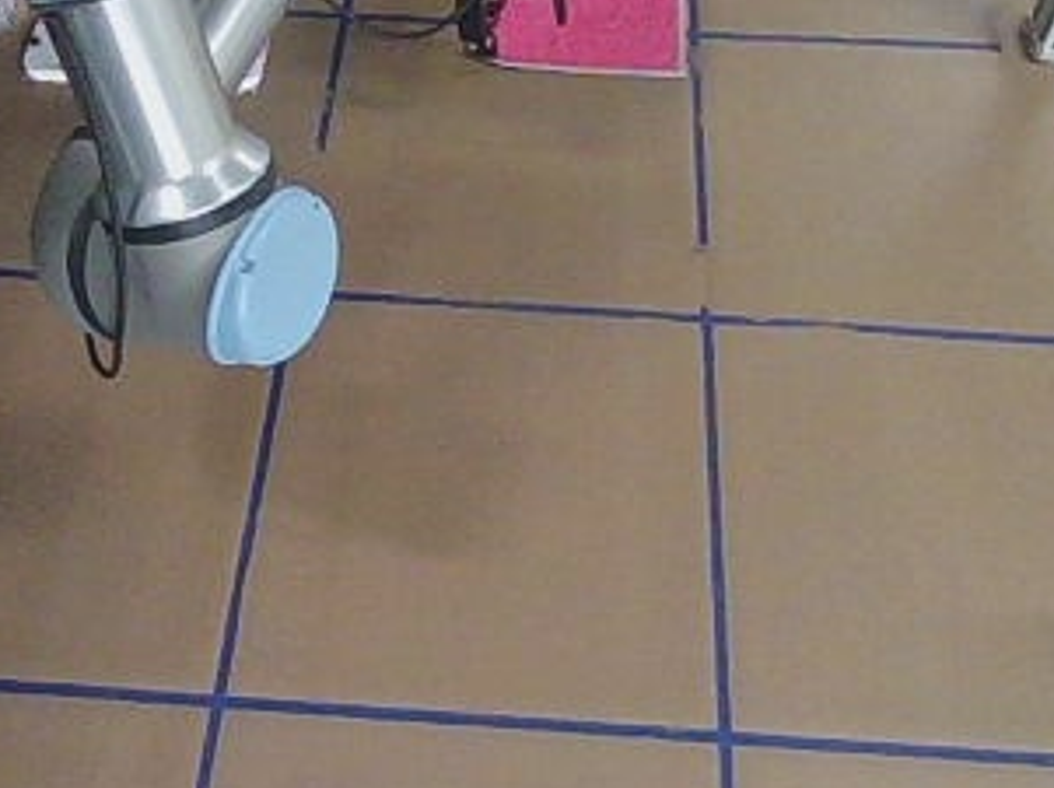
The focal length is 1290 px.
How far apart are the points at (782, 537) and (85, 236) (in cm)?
63.0
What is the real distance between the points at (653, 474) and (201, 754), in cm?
44.6
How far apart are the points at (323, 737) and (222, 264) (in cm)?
41.7
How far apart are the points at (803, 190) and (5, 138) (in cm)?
83.9
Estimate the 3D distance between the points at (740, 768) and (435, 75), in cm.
80.0
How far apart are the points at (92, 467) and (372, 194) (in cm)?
39.7
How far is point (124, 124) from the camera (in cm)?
75.4
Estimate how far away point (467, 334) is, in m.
1.23
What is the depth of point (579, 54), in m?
1.45
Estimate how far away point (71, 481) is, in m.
1.14
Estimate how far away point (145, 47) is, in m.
0.74
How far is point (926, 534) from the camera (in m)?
1.11
